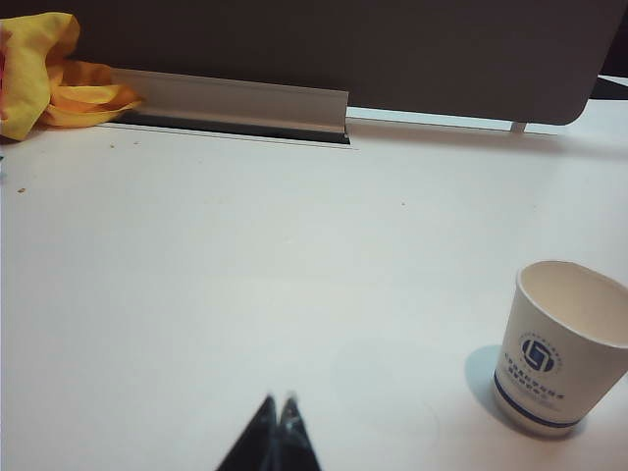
How much lateral travel brings the tool tip in line with the blue logo (centimetres)? Roughly is fine. Spell it out.
Answer:
Twelve centimetres to the right.
Robot, how far forward along the tool axis is the blue logo from your fingertips (centimetres)? Roughly is fine. Spell it out.
Answer:
Twelve centimetres.
